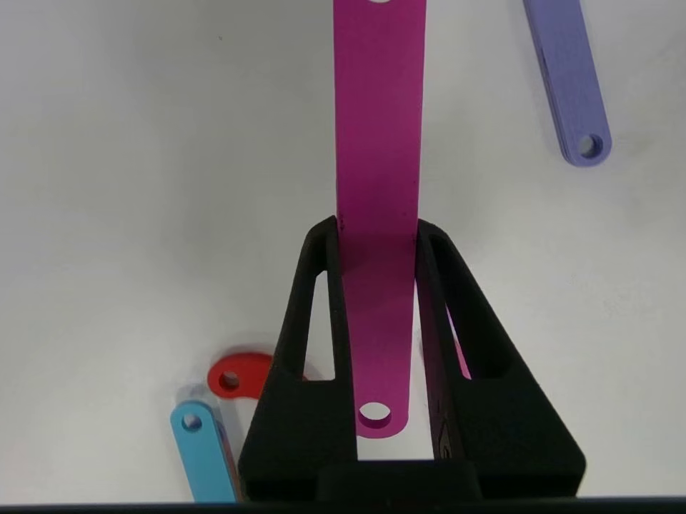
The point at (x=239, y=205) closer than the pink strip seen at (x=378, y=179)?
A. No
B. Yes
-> A
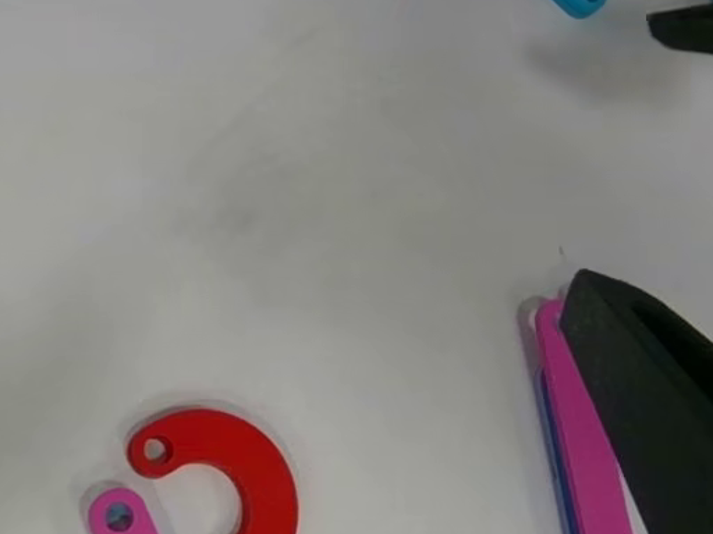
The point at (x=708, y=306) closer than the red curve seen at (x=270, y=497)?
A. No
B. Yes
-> A
